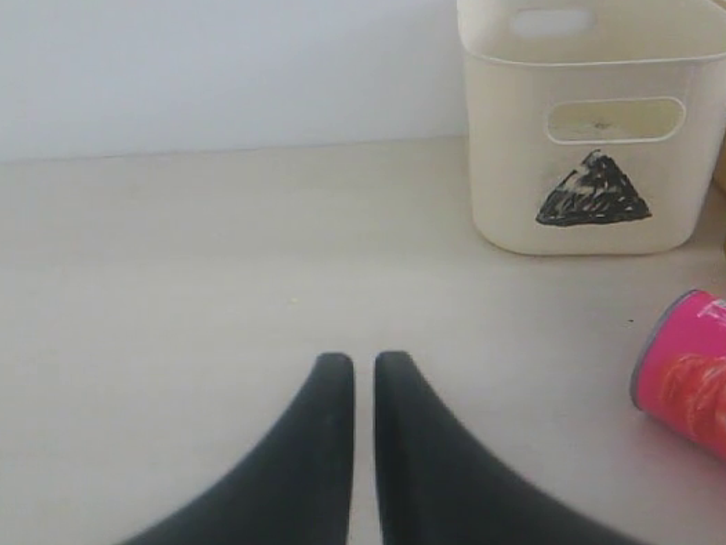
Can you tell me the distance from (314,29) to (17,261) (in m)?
0.322

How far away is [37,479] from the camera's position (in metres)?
0.359

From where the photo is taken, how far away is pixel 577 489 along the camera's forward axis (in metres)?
0.327

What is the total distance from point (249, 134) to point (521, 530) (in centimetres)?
65.7

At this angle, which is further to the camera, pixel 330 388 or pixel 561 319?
pixel 561 319

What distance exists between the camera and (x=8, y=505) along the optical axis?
0.346 m

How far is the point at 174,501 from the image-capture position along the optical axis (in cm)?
34.0

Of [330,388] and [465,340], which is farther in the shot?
[465,340]

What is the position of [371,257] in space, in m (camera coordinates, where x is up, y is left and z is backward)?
(0.011, -0.007, -0.510)

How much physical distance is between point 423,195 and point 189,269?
0.207 m

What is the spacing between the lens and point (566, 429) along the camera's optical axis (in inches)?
14.10

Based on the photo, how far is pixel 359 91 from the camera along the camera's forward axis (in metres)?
0.653

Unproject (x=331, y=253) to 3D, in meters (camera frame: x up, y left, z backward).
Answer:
(0.015, 0.024, -0.520)

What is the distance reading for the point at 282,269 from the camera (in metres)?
0.505

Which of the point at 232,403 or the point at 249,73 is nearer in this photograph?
the point at 232,403

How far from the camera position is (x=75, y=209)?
2.016ft
